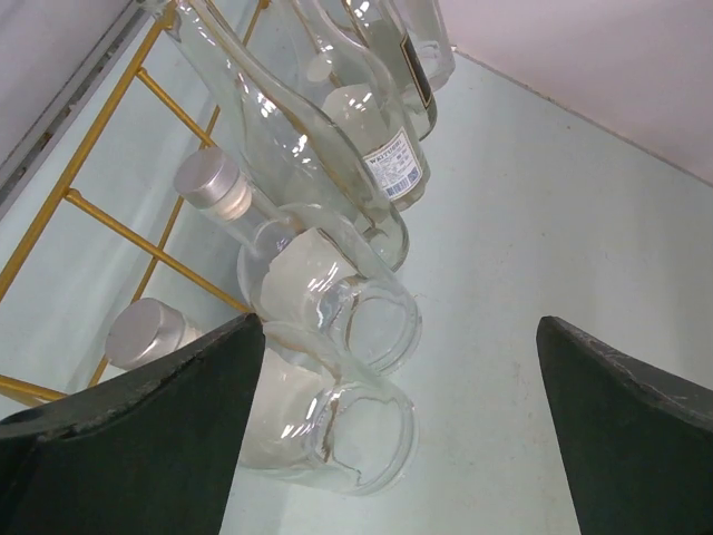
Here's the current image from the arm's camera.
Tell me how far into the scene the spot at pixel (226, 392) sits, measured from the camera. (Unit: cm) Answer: Roughly 12.3 centimeters
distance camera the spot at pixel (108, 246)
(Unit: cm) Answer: Roughly 43.7 centimeters
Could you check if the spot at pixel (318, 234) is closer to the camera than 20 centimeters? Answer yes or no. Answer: No
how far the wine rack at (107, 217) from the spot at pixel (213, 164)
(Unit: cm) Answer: Roughly 5.7 centimeters
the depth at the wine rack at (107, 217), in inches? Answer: Roughly 9.8 inches
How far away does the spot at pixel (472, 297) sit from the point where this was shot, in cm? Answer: Roughly 53.0 centimeters
